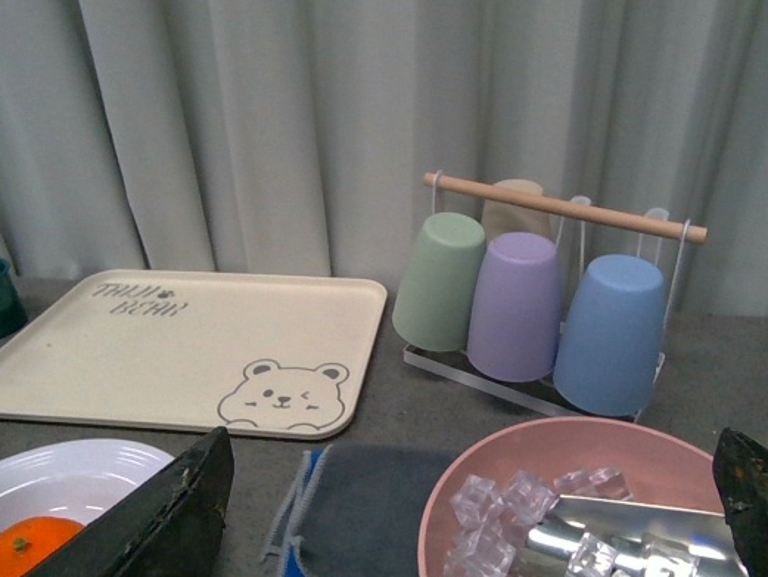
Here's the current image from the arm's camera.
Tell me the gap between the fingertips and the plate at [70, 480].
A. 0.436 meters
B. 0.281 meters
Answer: A
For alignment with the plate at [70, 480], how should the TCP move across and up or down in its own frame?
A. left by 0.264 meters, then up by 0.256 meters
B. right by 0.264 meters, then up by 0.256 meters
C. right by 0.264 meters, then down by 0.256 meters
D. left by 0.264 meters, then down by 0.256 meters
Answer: D
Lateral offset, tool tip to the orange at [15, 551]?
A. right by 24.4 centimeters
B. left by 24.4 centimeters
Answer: B
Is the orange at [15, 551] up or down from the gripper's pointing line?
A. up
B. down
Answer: B
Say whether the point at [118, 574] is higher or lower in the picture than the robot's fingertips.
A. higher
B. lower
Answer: B
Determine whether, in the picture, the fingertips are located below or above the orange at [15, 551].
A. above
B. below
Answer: A
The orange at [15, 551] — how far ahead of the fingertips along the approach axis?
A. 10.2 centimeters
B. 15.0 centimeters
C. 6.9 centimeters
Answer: B
